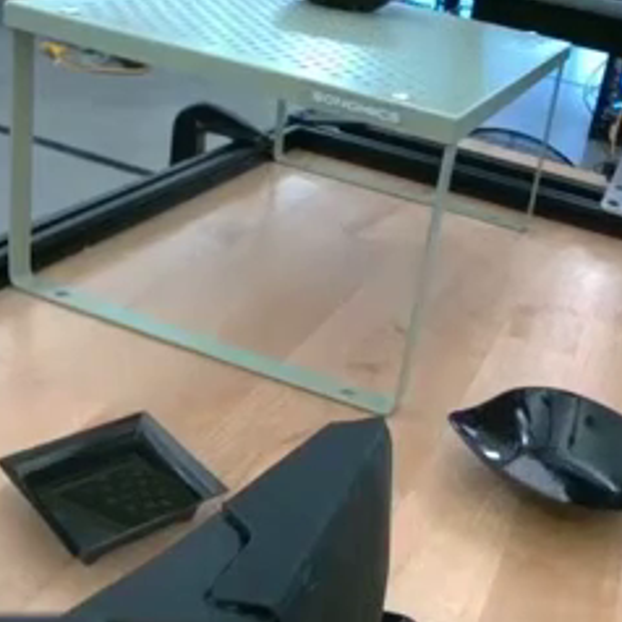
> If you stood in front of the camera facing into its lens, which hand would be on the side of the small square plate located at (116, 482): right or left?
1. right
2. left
1. right
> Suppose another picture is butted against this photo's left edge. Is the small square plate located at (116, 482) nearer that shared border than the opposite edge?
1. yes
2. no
1. yes
